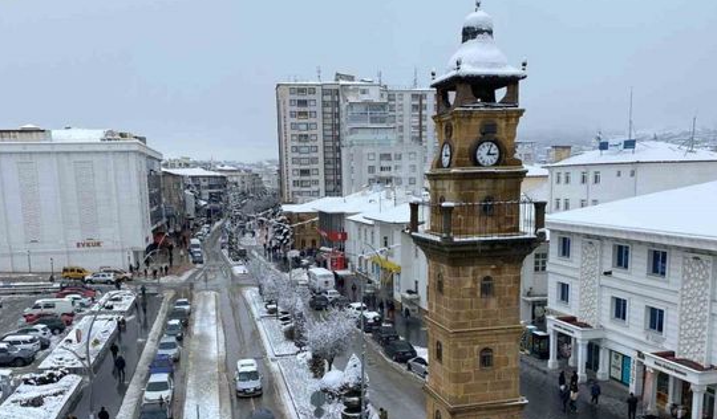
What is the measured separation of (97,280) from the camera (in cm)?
5986

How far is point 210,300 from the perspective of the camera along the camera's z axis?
51502mm

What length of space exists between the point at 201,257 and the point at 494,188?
64.9m

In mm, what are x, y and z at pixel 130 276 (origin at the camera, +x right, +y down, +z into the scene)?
(-25362, 7475, 62765)

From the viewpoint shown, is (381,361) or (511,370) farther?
(381,361)

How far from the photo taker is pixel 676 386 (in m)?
25.0

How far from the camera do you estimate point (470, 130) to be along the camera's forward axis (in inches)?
543

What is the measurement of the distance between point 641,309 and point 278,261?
178 feet

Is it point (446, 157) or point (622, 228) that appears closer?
point (446, 157)

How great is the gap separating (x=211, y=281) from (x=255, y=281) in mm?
4870

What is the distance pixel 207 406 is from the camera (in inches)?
1068

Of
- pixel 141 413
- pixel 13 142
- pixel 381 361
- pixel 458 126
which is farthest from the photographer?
pixel 13 142

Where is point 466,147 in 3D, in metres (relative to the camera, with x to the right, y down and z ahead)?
(2.64, -1.51, 13.82)

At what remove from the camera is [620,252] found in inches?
1116

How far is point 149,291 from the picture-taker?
5666 cm

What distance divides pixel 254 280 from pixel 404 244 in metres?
20.5

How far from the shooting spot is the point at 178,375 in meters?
31.6

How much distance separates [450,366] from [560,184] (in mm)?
46082

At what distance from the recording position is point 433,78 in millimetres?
14758

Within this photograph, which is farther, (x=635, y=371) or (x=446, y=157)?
(x=635, y=371)

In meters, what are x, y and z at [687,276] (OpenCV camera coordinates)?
(14.05, 2.87, 24.10)

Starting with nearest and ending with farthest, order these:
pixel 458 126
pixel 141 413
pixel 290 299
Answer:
pixel 458 126 → pixel 141 413 → pixel 290 299

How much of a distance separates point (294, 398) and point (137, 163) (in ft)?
160
